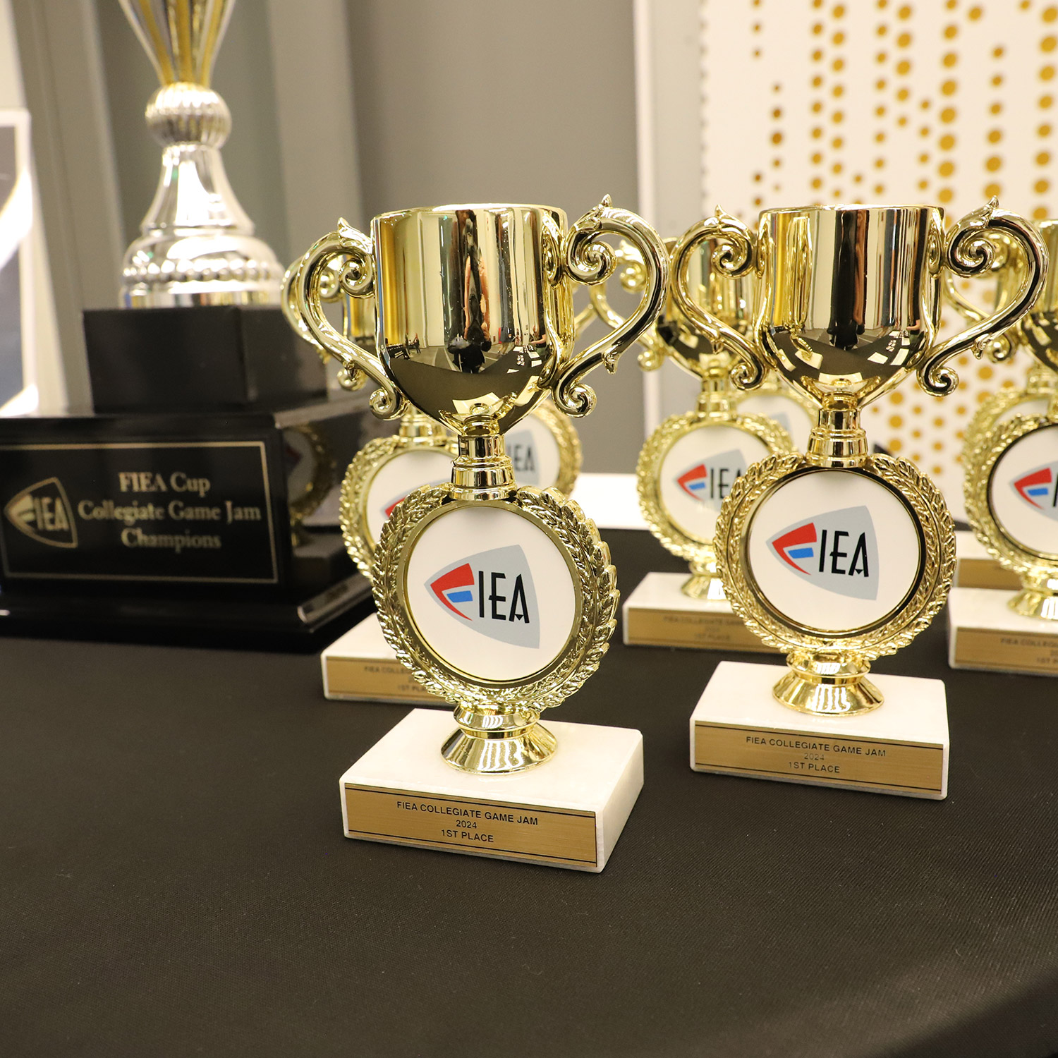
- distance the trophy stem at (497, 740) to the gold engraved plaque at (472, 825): 27 mm
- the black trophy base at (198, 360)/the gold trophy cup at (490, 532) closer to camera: The gold trophy cup
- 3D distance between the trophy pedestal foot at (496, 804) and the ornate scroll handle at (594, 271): 149 mm
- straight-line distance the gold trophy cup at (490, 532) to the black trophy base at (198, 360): 239 mm
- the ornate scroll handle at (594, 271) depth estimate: 397 mm
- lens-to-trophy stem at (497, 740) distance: 427 mm
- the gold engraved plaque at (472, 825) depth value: 413 mm
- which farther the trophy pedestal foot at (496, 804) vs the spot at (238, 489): The spot at (238, 489)
